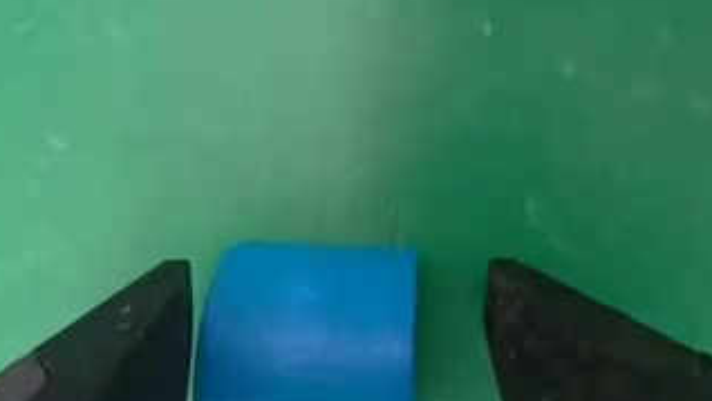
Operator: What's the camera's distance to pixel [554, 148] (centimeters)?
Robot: roughly 10.7 cm
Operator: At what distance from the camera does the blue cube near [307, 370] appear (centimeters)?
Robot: roughly 9.5 cm
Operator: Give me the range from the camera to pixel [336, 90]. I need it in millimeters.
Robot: roughly 110 mm
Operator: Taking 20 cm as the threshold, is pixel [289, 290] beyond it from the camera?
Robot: no
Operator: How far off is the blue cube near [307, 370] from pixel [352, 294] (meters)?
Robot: roughly 0.012 m
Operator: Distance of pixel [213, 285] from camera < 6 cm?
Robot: no
